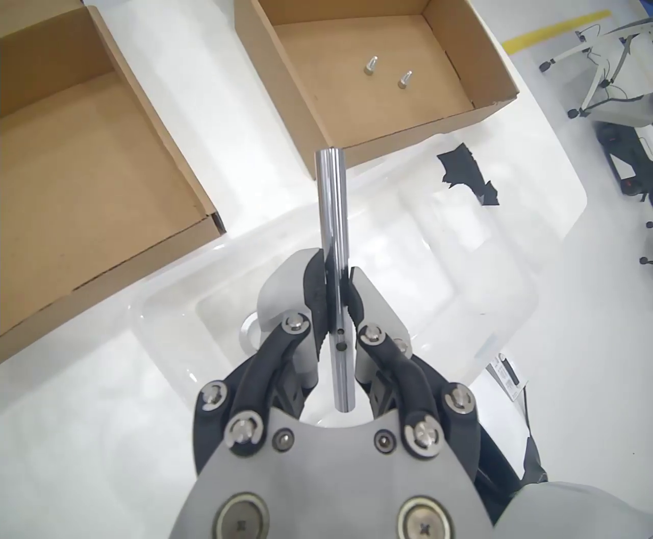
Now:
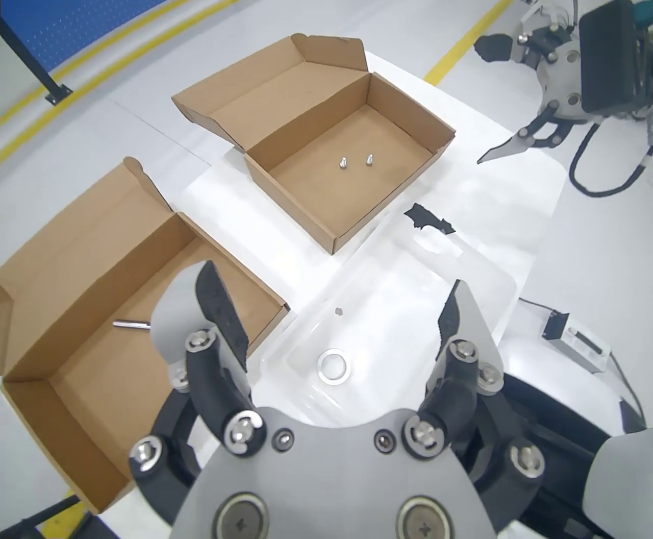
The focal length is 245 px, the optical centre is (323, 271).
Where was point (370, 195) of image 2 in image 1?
[390, 123]
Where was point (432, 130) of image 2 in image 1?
[492, 80]
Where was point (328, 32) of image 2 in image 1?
out of view
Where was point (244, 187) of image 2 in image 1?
[217, 31]
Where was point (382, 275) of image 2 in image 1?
[370, 234]
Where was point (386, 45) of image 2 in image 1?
hidden
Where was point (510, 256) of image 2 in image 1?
[514, 267]
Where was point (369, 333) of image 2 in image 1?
hidden
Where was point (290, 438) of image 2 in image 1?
on the gripper
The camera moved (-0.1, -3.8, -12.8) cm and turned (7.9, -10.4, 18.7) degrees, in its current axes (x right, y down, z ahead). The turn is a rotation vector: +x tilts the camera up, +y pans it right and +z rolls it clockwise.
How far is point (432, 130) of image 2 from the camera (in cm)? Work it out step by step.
Match in image 1: (492, 80)
Lens distortion: too large to triangulate
Depth ≈ 46.3 cm
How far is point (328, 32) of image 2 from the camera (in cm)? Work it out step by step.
Match in image 1: out of view, so can't triangulate
Depth ≈ 156.8 cm
